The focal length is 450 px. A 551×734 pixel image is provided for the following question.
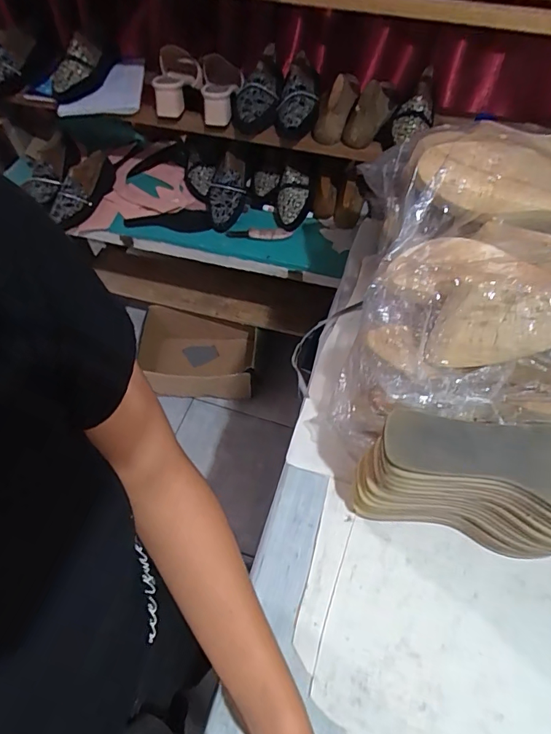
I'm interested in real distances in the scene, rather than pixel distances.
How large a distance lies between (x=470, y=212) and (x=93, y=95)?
34.04 inches

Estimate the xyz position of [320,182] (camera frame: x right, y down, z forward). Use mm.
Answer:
(104, -428, 1049)

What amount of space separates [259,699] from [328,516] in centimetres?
23.7

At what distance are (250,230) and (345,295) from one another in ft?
1.32

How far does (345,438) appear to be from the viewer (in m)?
0.57

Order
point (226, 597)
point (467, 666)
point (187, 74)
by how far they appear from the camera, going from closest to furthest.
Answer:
point (226, 597)
point (467, 666)
point (187, 74)

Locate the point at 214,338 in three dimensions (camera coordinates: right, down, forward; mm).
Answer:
(-222, -102, 1633)

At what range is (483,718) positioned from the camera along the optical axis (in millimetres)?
441

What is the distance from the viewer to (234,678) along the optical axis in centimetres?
33.7

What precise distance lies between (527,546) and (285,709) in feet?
0.97

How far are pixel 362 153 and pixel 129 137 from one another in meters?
0.74

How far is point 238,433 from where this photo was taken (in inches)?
58.37

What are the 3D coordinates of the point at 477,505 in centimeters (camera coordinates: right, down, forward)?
(20.0, 13.7, 45.1)

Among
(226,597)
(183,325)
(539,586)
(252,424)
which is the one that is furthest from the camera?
(183,325)

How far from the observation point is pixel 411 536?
0.53 m

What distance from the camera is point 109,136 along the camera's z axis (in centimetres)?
127.9

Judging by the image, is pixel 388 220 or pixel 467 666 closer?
pixel 467 666

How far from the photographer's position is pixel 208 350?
1.63 metres

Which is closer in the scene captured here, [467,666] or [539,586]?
[467,666]

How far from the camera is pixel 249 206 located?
1.11m

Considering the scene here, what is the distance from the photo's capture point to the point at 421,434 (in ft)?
1.38

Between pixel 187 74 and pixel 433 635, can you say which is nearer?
pixel 433 635

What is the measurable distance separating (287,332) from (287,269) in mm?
450
